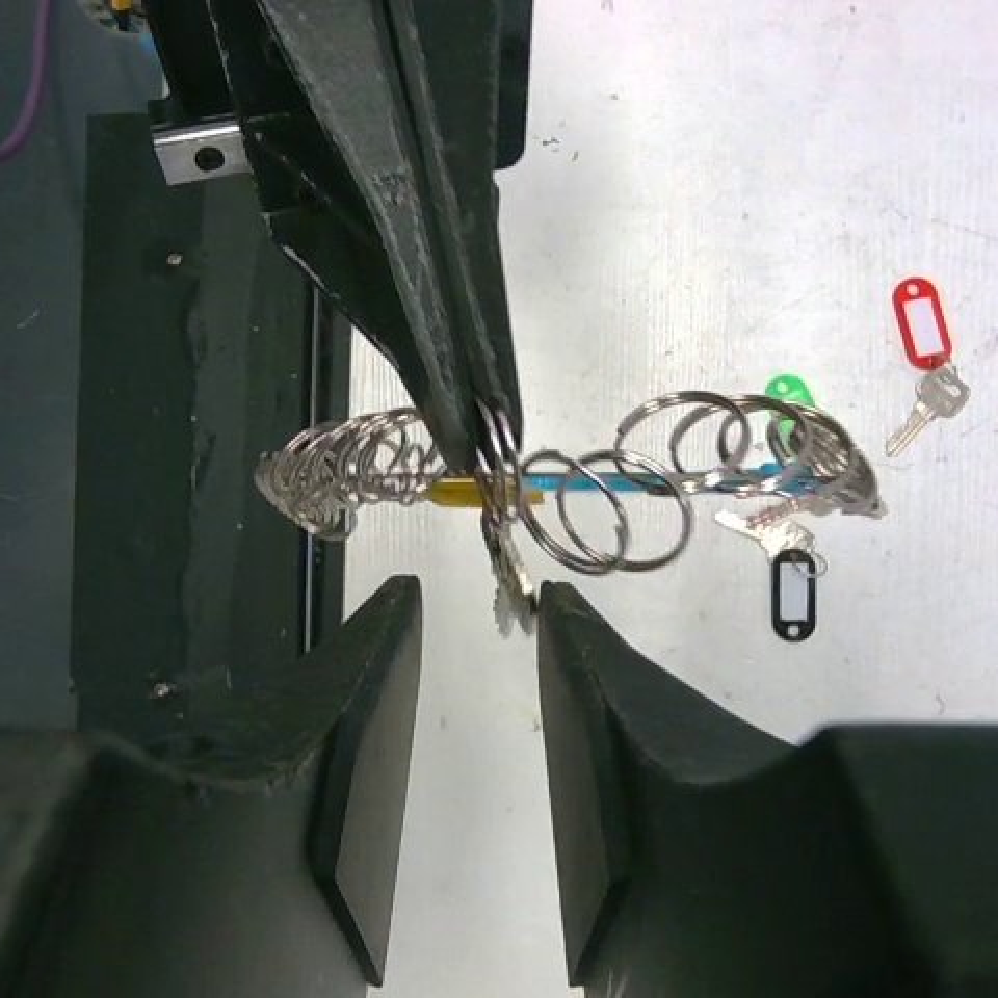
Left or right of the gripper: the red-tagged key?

Right.

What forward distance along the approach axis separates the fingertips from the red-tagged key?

0.270 m.

